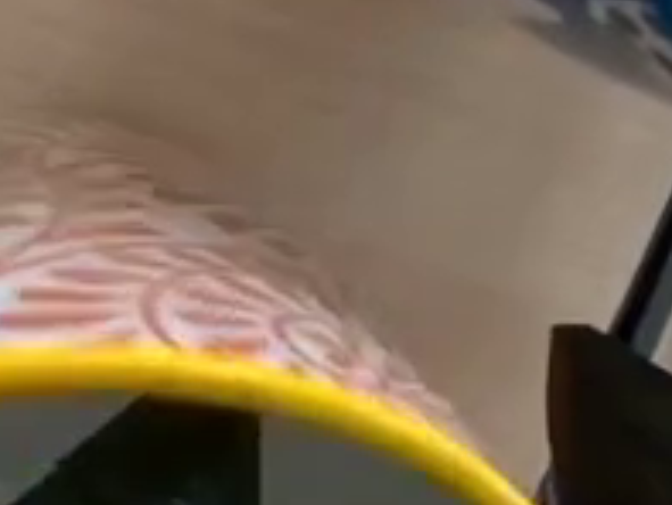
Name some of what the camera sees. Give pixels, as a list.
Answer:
- yellow-rimmed patterned mug (52,308)

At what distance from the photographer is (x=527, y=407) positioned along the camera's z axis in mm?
219

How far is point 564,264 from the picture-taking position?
21.0cm

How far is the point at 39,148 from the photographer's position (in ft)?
0.560

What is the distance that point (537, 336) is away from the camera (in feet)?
0.700

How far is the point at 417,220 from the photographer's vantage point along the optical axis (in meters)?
0.198

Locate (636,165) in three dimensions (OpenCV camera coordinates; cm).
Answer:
(5.5, -1.6, 20.6)

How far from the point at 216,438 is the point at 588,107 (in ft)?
0.441

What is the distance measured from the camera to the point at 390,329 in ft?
0.670

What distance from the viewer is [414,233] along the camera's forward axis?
0.652 ft

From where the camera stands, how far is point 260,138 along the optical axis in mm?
185

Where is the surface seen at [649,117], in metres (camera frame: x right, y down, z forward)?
(0.057, -0.025, 0.203)

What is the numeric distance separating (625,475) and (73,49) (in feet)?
0.380

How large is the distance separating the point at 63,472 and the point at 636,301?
0.609ft
